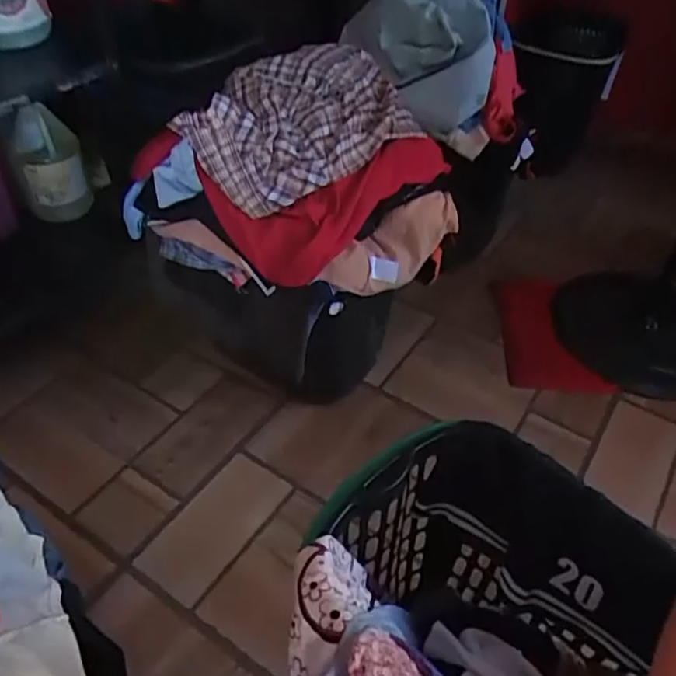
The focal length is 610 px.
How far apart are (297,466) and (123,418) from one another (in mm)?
391

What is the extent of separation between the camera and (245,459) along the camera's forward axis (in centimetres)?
120.9

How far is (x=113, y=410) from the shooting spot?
4.402 ft

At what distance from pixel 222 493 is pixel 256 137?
0.643 meters

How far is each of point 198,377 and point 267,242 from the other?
0.500m

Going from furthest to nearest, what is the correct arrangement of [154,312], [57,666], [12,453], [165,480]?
[154,312] > [12,453] > [165,480] > [57,666]

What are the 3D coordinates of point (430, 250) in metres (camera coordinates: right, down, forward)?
(0.167, -0.157, 1.097)

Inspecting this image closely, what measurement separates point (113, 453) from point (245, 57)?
2.712 ft

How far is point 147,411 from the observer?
1.298 metres

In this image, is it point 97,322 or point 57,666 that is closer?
point 57,666

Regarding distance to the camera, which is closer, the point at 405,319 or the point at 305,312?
the point at 305,312

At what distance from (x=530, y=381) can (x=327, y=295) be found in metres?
0.603

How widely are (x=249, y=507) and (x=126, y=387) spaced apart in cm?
41.0

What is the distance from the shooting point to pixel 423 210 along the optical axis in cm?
107.7

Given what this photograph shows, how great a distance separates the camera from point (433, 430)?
76.5 centimetres

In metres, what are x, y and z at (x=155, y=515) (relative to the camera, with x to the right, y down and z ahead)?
(-0.336, 0.327, 1.126)

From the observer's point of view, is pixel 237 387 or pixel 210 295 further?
pixel 237 387

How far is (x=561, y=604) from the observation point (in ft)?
2.477

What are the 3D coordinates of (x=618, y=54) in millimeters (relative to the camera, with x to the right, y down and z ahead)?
(867, -877, 1886)

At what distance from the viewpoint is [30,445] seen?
4.340 feet

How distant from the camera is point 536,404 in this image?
4.386 ft

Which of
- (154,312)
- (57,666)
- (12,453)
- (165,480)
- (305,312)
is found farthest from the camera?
(154,312)

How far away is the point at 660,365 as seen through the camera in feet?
4.622
